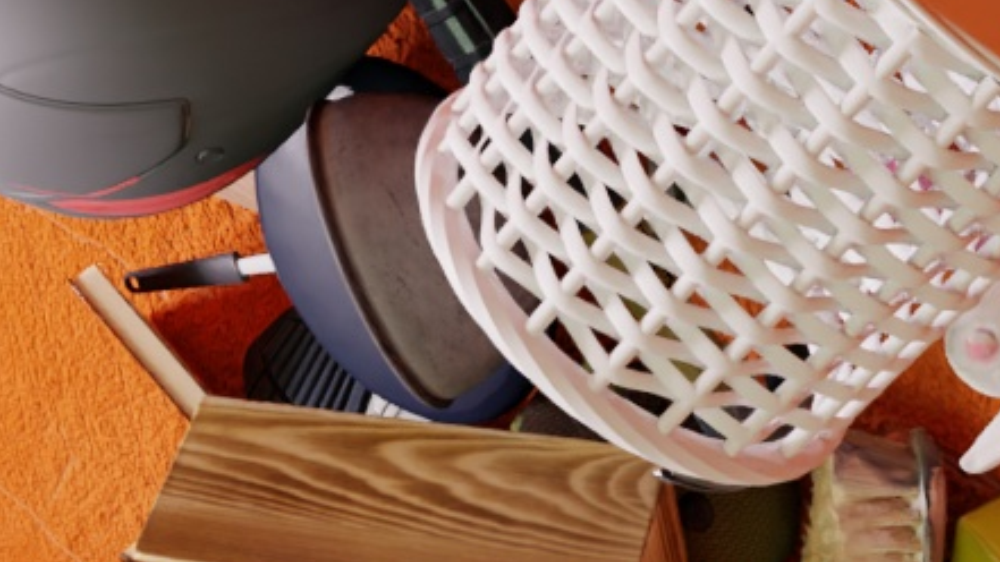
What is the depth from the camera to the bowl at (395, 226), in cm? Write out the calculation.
Opposite edges: (361, 94), (451, 403)
True size across the line of sight ~ 13.9 cm
Size in pixels = sqrt((451 - 361)**2 + (403 - 94)**2) = 322 px
Focal length ~ 2080 px
Depth = focal length * true size / size in pixels = 2080 * 13.9 / 322 = 89.8 cm
